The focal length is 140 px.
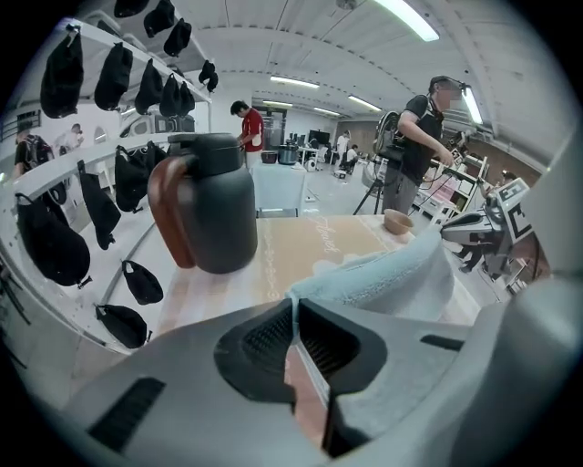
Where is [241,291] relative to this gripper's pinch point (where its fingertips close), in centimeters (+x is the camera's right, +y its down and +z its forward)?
(-9.1, 4.5, 9.7)

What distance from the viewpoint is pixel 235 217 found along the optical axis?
0.180m

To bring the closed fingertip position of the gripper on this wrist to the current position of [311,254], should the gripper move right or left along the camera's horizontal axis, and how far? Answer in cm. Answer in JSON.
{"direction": "right", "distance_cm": 3.5}

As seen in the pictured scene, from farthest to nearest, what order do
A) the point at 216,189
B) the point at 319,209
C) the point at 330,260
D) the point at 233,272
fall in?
the point at 319,209, the point at 330,260, the point at 233,272, the point at 216,189

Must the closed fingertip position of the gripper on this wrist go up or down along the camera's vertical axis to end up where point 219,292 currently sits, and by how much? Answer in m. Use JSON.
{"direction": "down", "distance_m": 0.046}

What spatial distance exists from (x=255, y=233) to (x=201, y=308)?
0.155 meters

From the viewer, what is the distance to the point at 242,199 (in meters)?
0.181

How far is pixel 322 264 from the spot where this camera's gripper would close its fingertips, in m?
0.174

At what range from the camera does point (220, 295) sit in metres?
0.193

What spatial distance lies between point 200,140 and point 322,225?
343mm

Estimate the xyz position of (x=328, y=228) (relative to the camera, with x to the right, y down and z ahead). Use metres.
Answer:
(0.103, -0.009, 0.385)

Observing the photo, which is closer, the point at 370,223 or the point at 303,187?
the point at 370,223

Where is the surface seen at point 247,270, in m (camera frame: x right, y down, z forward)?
(-0.084, 0.072, 0.243)

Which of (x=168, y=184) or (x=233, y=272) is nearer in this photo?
(x=168, y=184)

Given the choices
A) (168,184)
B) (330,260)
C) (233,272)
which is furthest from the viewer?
(330,260)

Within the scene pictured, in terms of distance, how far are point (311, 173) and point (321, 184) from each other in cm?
114.0

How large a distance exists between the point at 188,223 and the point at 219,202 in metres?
0.049

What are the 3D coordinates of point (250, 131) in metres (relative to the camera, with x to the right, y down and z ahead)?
(-0.662, -1.599, 1.864)

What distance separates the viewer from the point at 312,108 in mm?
4409

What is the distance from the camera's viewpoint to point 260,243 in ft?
1.009

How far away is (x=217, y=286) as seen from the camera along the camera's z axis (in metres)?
0.204

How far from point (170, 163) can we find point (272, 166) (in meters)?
1.587

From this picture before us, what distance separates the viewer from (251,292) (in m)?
0.209

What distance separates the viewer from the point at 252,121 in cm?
177.6

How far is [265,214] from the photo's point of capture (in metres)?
1.854

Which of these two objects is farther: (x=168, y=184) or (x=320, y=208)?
(x=320, y=208)

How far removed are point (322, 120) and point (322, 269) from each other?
6.626 metres
